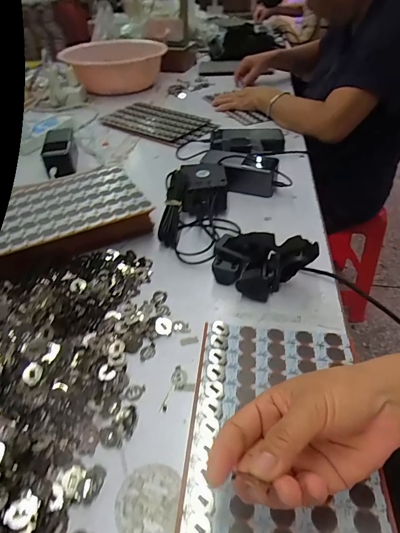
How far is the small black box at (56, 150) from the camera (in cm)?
71.1
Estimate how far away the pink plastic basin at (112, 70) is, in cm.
118.9
